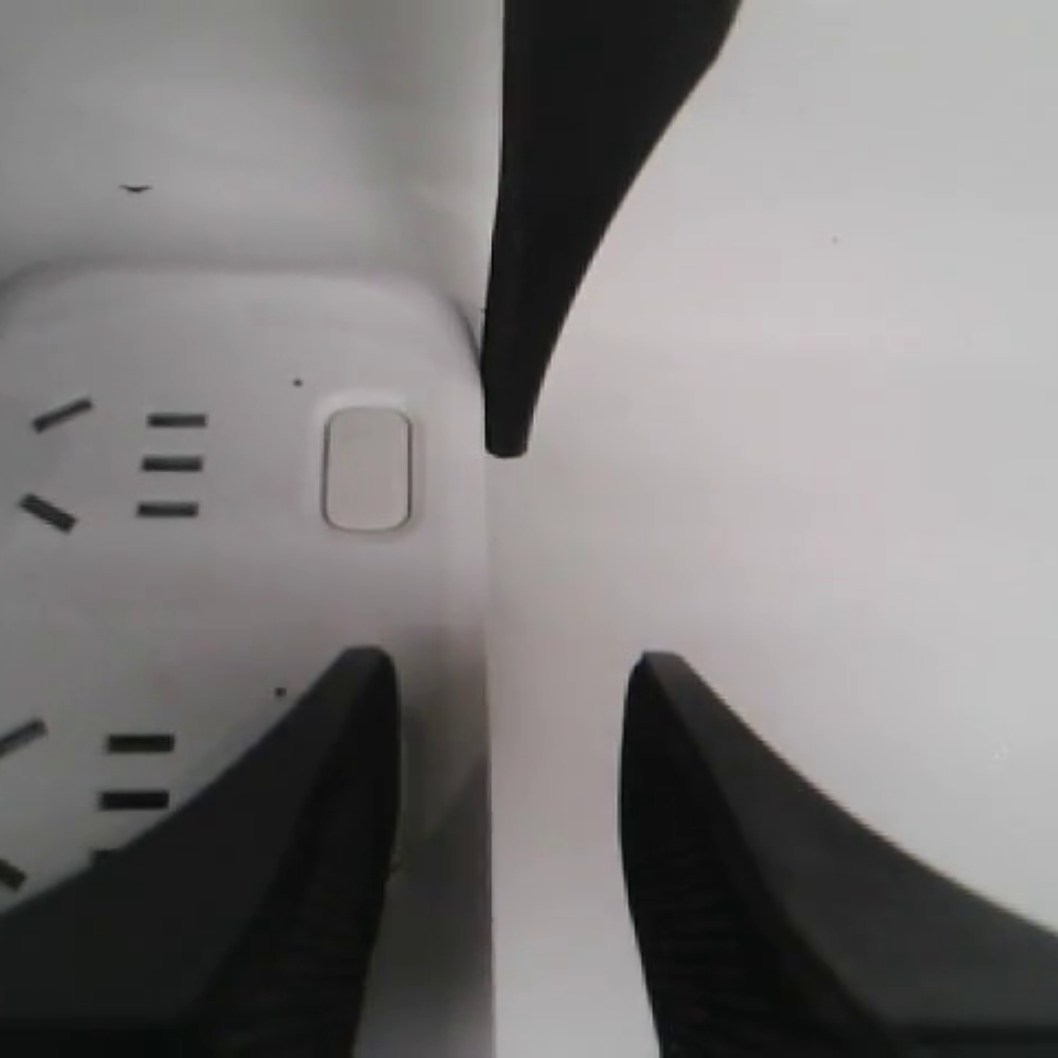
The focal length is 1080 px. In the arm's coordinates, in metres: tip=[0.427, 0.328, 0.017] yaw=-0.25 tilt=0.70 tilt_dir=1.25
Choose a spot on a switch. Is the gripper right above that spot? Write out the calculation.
Switch: at (369, 439)
Where the gripper would land: (498, 796)
Offset right in the image ≈ -0.018 m
Offset up in the image ≈ 0.046 m
Image right, in the arm's axes = (cos(yaw), sin(yaw)) = (cos(-0.25), sin(-0.25)) = (0.969, -0.247)
Image up, in the arm's axes = (-sin(yaw), cos(yaw)) = (0.247, 0.969)
Move = offset right · image right + offset up · image up = -0.018 · (0.969, -0.247) + 0.046 · (0.247, 0.969) = (-0.006, 0.049) m
New position = tip + move = (0.427, 0.328) + (-0.006, 0.049) = (0.421, 0.377) m
Length of the move = √((-0.006)² + 0.049²) = 0.049 m
Lined up (within 0.02 m)? 0.049 ≥ 0.02, so no
